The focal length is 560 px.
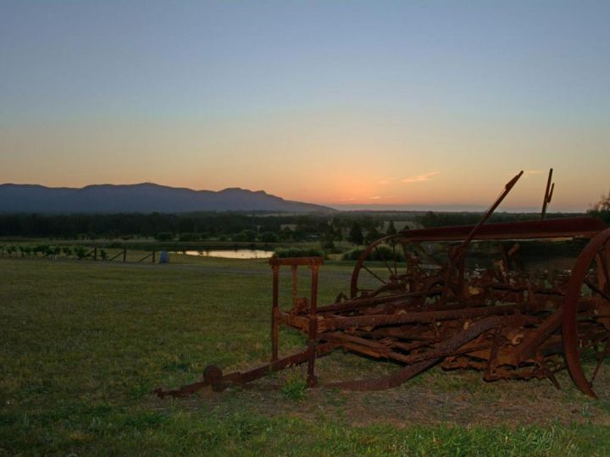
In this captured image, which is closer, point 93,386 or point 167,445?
point 167,445

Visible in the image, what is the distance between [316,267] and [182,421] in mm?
2124

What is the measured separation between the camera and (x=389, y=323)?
6.22 metres

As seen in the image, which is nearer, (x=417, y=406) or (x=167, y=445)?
(x=167, y=445)

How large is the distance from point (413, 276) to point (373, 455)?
4.83 metres

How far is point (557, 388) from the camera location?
619 cm

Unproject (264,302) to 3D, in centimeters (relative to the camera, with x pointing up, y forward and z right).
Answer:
(-213, 1614, -116)

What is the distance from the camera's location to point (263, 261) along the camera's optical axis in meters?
42.6

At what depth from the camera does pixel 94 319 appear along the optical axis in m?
12.2

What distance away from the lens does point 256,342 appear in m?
9.80

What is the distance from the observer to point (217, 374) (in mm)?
6344

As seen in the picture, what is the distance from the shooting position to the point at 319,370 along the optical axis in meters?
7.67

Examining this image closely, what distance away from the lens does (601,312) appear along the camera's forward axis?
6.95 metres

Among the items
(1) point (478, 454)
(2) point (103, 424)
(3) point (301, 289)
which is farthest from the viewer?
(3) point (301, 289)

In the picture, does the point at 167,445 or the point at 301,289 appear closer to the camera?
the point at 167,445

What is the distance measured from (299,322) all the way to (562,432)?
2971 millimetres

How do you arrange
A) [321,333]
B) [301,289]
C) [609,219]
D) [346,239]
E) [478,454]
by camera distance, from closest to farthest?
[478,454], [321,333], [301,289], [609,219], [346,239]

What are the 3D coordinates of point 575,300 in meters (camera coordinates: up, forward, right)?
(-0.71, 5.57, 2.69)

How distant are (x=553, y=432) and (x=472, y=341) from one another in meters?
1.38

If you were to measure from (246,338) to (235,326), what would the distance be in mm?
1494

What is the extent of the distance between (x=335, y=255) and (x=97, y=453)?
45845 millimetres

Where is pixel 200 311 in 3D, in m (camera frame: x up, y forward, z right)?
(-2.07, 13.91, -2.60)

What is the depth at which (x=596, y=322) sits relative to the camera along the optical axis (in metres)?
7.00
